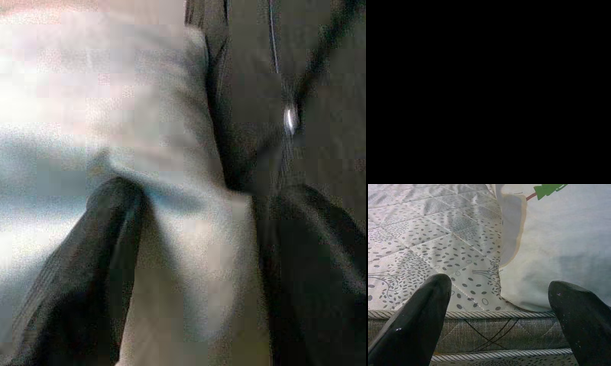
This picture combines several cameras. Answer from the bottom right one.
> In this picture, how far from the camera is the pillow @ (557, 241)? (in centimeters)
17.4
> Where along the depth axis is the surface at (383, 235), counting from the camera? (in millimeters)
296
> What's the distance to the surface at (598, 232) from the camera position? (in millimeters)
162
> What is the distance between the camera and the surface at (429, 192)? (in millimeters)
502
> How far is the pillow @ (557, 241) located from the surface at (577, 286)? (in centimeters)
10.5
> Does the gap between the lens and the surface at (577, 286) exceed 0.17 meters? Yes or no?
No
